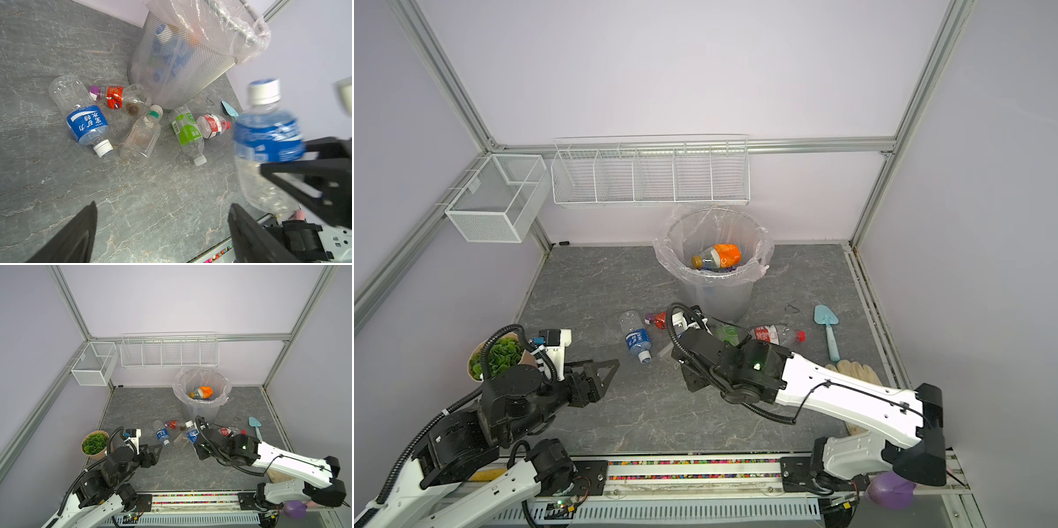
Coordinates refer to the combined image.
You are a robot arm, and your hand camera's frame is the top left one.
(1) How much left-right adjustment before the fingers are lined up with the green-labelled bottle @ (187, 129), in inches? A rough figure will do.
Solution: Right by 3 inches
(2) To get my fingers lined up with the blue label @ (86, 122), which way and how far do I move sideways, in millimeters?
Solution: Left by 130 millimeters
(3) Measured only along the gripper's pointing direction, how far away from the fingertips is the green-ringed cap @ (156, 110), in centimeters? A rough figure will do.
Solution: Approximately 33 centimeters
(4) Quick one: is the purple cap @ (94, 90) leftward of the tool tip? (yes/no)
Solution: Yes
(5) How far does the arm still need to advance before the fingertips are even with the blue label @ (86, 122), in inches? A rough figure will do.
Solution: Approximately 8 inches
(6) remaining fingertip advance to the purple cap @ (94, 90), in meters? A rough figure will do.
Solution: Approximately 0.30 meters
